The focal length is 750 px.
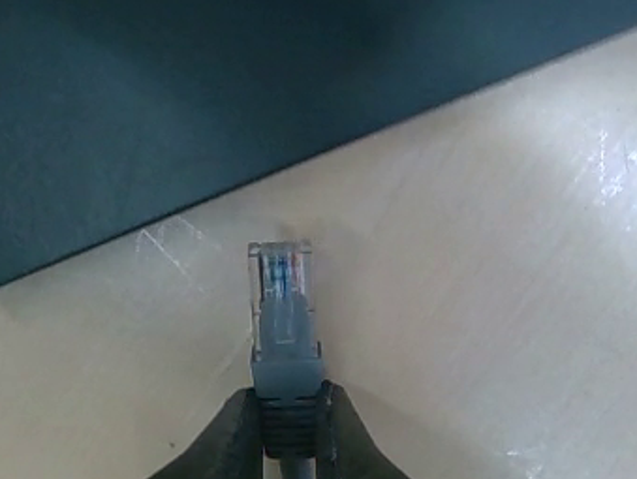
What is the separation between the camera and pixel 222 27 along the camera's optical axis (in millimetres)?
123

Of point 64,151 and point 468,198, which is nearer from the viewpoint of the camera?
point 64,151

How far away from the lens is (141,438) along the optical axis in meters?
0.160

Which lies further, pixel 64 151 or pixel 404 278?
pixel 404 278

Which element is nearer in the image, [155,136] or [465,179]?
[155,136]

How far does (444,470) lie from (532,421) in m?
0.022

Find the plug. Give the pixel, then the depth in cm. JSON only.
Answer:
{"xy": [282, 314], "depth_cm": 14.1}

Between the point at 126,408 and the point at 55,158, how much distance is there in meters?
0.059

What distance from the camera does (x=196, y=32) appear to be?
0.123m

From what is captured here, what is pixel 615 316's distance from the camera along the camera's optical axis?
0.491 feet

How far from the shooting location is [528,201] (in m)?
0.147

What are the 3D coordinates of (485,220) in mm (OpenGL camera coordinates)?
(33, 4, -148)

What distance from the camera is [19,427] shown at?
0.528 feet

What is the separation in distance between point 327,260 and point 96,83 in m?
0.055

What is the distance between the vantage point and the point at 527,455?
155mm

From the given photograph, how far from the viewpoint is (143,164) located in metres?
0.128

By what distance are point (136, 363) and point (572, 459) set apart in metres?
0.096

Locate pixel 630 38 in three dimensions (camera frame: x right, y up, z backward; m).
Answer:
(0.058, 0.037, -0.141)
